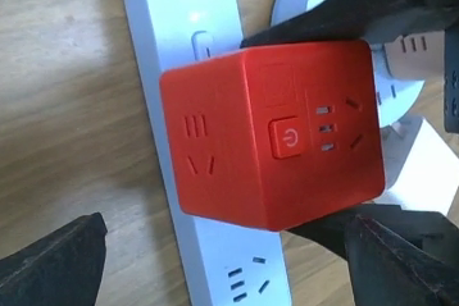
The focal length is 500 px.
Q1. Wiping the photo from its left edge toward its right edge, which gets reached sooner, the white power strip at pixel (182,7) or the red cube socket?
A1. The white power strip

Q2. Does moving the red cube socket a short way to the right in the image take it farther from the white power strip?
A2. Yes

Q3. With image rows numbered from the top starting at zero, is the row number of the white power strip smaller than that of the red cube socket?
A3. Yes

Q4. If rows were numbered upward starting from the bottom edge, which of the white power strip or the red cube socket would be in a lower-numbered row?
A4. The red cube socket

